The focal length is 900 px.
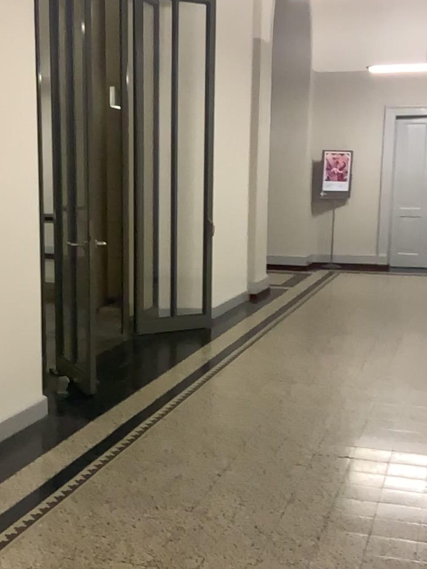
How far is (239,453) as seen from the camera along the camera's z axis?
4878 millimetres

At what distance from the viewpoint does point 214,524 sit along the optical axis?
394 cm

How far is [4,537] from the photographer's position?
12.2ft

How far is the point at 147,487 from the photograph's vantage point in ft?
14.4
